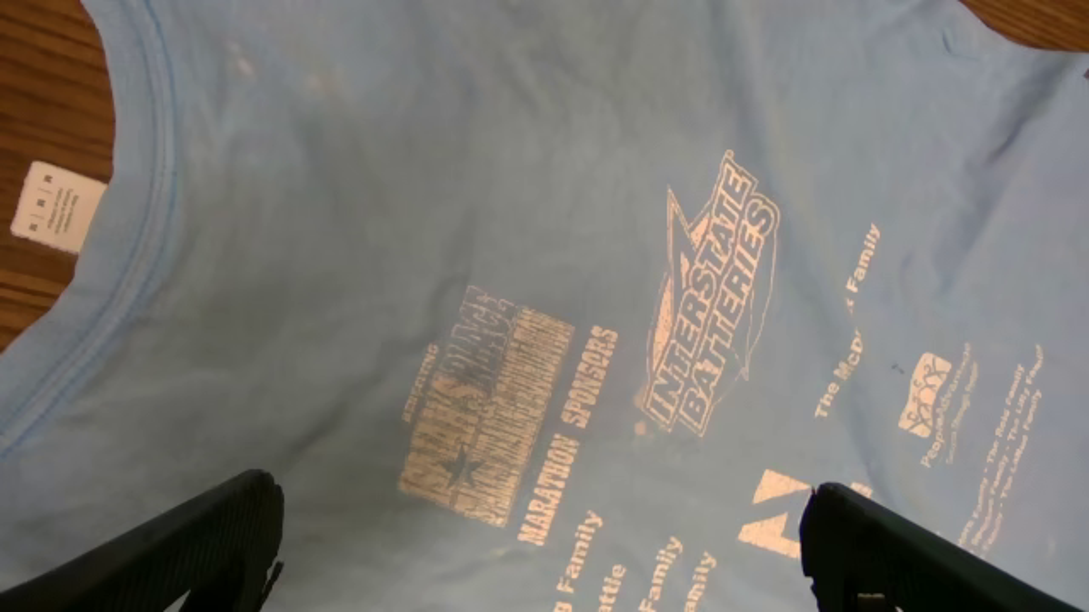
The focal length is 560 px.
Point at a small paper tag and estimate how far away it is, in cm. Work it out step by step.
Location: (62, 194)
Edge pixels: (45, 243), (69, 170)
Span in pixels = sqrt((69 - 45)^2 + (243 - 170)^2) = 77 px
Physical span: about 2.6 cm
Distance from the camera = focal length * physical span / span in pixels = 560 * 2.6 / 77 = 18.9 cm
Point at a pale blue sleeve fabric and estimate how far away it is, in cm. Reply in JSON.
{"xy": [387, 153], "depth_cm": 21.0}
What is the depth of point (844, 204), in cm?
25.4
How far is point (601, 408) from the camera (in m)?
0.236
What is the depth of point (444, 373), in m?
0.221
